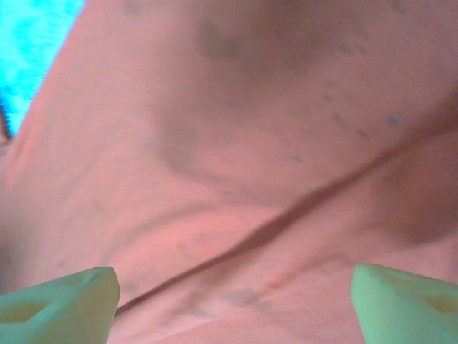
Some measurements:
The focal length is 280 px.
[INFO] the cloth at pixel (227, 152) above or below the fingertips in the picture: above
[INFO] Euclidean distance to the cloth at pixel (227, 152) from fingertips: 82 mm
